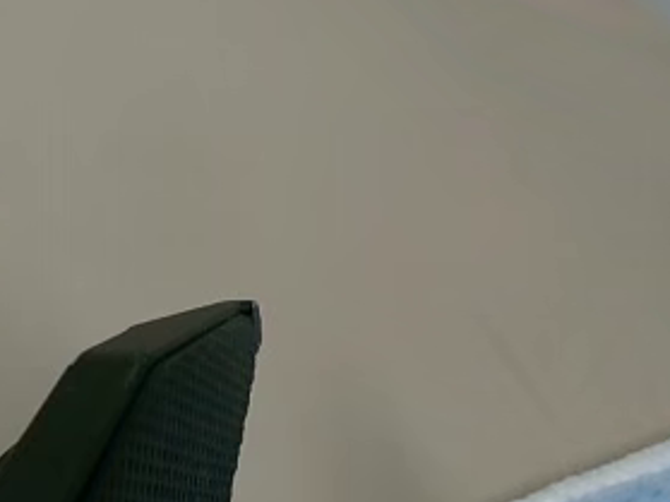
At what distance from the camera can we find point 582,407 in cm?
26.9

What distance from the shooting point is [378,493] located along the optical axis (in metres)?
0.207

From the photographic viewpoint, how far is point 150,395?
0.251ft

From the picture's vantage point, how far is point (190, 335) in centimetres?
8.9

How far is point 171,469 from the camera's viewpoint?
0.080 m

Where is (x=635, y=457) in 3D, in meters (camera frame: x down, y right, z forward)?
(0.056, 0.081, 0.248)

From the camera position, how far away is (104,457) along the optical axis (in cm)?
6.9

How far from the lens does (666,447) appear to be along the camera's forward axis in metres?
0.259

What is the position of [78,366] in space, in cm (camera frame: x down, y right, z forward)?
(1.0, -2.1, 8.1)

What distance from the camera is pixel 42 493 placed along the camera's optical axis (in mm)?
66

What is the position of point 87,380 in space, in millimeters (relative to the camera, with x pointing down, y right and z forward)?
(10, -19, 79)

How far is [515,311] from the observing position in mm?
292
